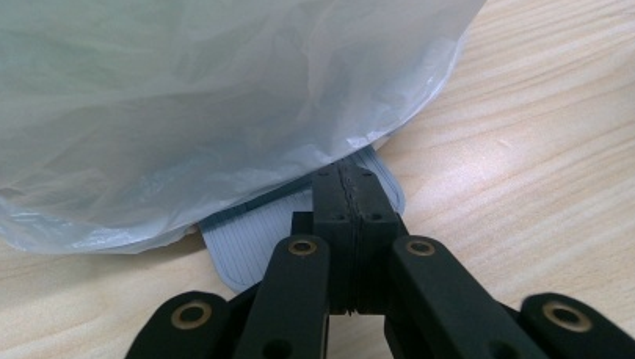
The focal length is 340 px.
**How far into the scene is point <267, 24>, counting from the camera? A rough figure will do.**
around 6 centimeters

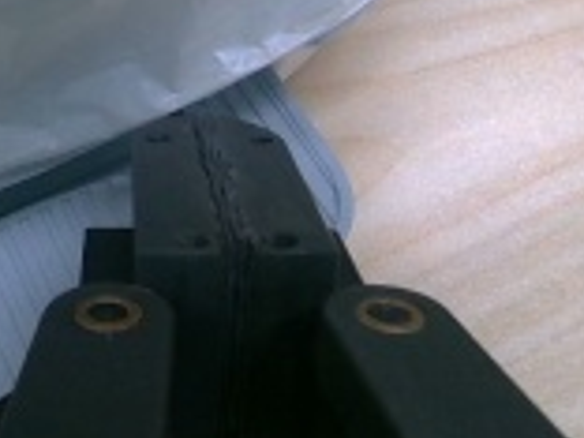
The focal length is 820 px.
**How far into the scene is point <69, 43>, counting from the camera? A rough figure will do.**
around 9 centimeters

